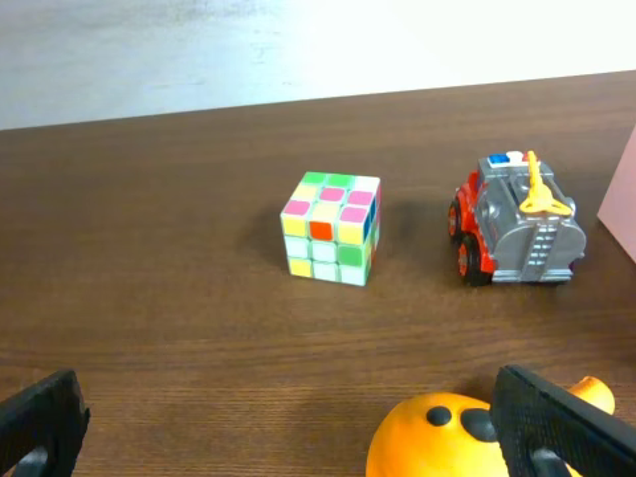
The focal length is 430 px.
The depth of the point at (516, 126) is 0.472 m.
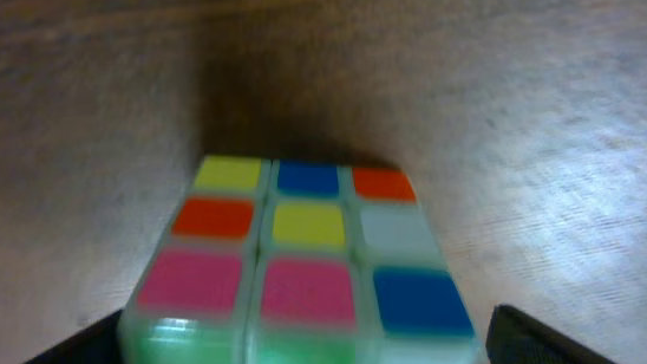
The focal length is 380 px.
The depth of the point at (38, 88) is 0.093 m.
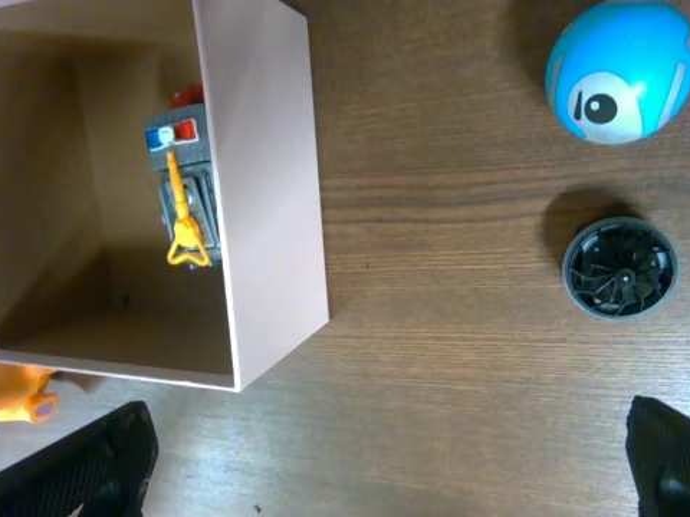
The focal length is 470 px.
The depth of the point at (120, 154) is 0.348 m.
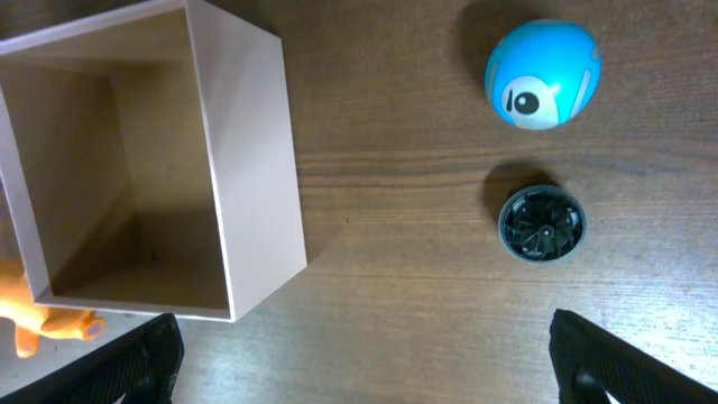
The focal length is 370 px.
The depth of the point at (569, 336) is 0.084 m.
